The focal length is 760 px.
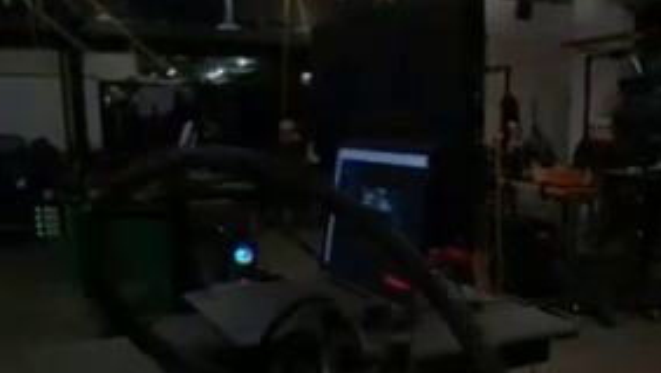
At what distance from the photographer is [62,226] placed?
4.75 meters

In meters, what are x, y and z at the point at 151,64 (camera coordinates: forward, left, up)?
(5.712, 1.184, 0.816)

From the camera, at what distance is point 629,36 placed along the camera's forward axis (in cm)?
538.0

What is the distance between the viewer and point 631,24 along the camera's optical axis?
554.7 centimetres

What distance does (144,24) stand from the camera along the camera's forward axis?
19.065 ft

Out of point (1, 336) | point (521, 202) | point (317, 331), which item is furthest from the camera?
point (521, 202)

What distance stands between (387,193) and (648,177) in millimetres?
3735

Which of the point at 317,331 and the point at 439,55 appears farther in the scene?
the point at 439,55

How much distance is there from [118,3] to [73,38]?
0.43m

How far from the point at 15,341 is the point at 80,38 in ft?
7.42

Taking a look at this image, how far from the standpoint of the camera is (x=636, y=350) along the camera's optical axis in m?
3.84

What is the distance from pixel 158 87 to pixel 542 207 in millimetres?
2758

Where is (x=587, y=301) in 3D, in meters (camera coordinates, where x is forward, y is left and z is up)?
(4.623, -1.632, -0.725)

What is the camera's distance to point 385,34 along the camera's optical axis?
1.28 meters

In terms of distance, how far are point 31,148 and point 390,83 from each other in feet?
15.24

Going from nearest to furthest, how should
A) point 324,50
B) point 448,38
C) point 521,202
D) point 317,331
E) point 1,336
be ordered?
point 317,331
point 448,38
point 324,50
point 1,336
point 521,202

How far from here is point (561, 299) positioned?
4.69 metres

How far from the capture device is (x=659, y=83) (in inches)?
197.45

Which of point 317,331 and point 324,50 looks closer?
point 317,331

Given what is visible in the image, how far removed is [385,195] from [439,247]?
0.523 ft

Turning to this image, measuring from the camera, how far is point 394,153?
1247 mm

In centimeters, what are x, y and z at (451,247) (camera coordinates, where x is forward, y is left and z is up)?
(113.3, -18.2, -9.1)

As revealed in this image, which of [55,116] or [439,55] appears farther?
[55,116]
